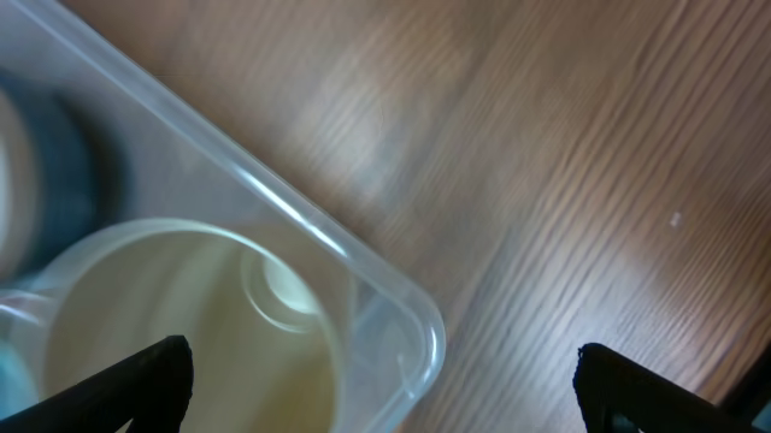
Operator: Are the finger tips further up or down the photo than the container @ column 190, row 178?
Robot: down
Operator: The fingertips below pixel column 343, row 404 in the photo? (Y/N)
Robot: N
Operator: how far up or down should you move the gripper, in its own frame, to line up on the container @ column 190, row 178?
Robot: 25 mm down
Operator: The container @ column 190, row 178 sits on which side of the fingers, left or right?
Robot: left
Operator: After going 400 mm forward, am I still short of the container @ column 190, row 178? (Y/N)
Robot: N
